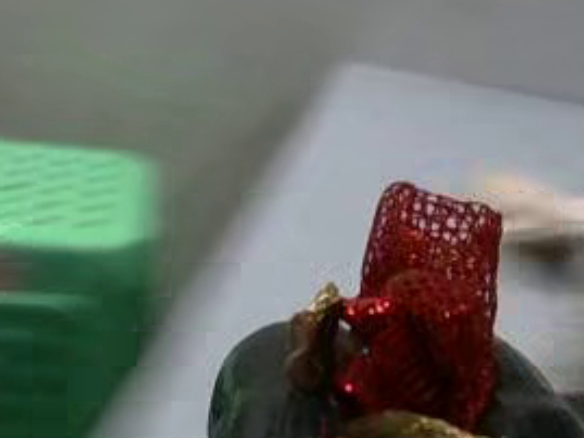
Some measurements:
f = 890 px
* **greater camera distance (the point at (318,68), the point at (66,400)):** the point at (318,68)
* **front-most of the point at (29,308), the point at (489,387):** the point at (489,387)
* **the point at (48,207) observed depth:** 847 millimetres
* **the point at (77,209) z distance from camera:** 848 millimetres
